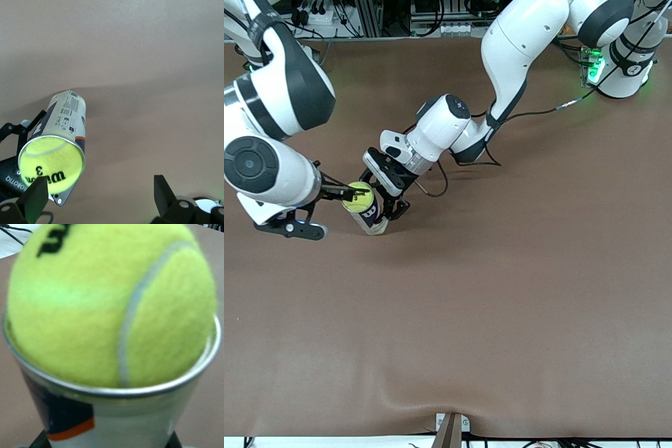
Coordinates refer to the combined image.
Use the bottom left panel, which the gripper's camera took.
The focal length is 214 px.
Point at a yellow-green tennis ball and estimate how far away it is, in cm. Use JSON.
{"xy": [110, 300], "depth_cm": 5.7}
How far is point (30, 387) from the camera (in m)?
0.071
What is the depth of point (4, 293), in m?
0.420
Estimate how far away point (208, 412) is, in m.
0.290
